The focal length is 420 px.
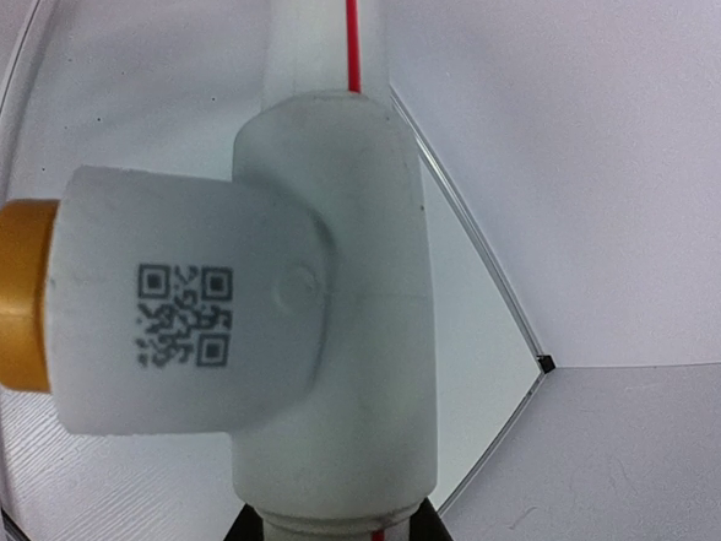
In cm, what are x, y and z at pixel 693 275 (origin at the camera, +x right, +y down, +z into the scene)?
(44.5, 0.6, 44.5)

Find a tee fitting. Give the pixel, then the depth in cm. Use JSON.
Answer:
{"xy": [324, 344], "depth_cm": 5.2}

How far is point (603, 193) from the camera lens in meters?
0.492

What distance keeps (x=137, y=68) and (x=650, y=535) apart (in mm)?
805

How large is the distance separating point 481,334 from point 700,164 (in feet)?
1.310

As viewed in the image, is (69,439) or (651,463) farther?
(651,463)

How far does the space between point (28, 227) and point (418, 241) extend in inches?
2.16

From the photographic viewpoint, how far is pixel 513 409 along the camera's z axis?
64.7 centimetres

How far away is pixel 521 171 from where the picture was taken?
567 mm

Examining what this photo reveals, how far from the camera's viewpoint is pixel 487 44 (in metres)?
0.488

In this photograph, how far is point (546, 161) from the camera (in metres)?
0.529

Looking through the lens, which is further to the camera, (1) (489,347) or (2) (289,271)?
(1) (489,347)

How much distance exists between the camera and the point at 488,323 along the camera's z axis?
64.4 cm

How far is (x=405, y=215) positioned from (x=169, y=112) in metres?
0.471

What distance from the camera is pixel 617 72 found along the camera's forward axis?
39.2 cm

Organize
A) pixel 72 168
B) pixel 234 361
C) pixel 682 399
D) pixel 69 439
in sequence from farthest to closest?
pixel 682 399 > pixel 72 168 > pixel 69 439 > pixel 234 361

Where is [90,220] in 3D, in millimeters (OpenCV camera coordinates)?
(-29, -6, 39)

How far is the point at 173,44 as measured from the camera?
1.463ft
